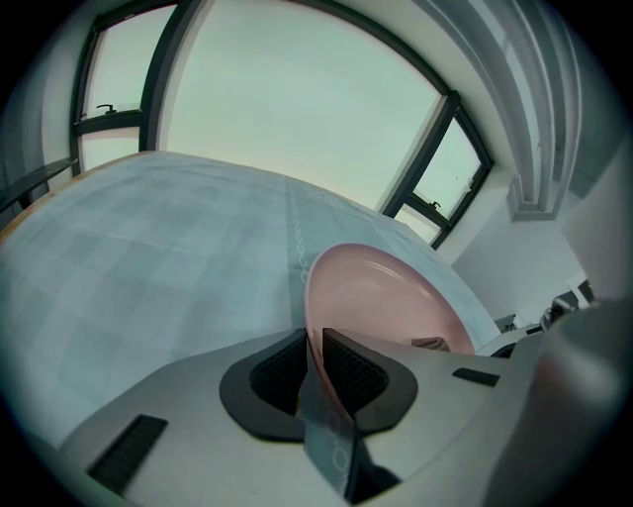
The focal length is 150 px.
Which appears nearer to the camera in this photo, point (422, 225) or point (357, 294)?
point (357, 294)

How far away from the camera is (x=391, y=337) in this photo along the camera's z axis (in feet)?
0.479

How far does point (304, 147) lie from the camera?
702 mm

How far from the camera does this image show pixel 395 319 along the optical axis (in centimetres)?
16.2

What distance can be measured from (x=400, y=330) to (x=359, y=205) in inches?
22.50

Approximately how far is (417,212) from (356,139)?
2.511 feet

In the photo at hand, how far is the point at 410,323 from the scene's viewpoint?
16.5cm

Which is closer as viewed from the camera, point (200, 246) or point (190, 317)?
point (190, 317)

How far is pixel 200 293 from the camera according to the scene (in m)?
0.106

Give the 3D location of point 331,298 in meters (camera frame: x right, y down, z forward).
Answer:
(0.015, 0.046, 0.149)

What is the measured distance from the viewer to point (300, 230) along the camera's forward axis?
0.829 feet

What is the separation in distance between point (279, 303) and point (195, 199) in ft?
0.742

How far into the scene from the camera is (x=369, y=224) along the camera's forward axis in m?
0.455

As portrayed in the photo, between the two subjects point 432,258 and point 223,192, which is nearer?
point 223,192

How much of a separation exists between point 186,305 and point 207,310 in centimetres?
1.8

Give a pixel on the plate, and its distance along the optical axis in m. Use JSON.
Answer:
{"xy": [391, 298], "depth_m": 0.185}

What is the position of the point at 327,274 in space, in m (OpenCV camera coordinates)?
(0.012, 0.022, 0.159)

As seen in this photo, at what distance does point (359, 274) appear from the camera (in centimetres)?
18.9
